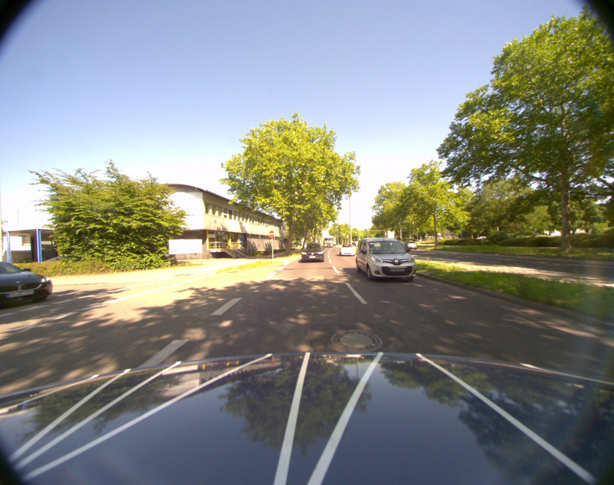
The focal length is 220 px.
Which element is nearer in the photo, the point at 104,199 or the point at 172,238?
the point at 104,199

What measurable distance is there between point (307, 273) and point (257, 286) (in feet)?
9.55

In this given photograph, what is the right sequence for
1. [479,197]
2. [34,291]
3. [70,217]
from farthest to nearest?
[479,197], [70,217], [34,291]

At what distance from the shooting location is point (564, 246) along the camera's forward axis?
17223 millimetres

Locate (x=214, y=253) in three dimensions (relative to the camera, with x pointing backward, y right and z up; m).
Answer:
(-29.85, -12.90, -1.11)

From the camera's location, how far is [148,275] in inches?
557

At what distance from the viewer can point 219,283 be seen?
9.86m

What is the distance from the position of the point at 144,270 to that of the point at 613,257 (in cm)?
3148

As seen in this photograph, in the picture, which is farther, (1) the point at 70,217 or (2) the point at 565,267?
(1) the point at 70,217

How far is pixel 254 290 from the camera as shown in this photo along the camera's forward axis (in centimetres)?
808

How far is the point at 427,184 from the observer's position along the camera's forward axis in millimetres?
34668

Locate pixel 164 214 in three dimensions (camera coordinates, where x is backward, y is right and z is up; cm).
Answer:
(-2075, -1380, 289)

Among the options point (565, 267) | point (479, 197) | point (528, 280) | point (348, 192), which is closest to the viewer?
point (528, 280)

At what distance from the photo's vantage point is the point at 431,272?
8.80 metres

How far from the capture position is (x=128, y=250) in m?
16.8

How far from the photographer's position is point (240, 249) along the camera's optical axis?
122 feet

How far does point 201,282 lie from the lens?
1048cm

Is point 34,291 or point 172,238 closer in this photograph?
point 34,291

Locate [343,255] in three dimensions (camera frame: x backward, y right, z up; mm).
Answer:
(-21856, 3539, -1102)

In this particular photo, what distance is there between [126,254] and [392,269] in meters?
19.0

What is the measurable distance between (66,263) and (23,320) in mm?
15434

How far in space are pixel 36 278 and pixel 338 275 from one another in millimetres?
10515

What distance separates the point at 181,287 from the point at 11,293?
4.30 m
